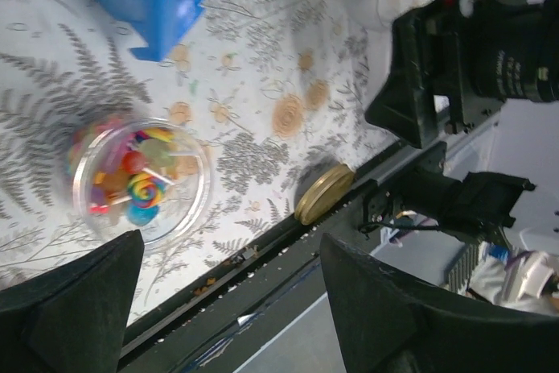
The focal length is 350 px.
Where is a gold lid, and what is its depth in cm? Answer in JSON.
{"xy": [329, 189], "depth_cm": 38.3}
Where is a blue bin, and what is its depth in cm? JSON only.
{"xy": [161, 19], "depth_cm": 16.6}
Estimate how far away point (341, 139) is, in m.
0.396
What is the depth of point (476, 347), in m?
0.053
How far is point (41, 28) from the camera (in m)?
0.197
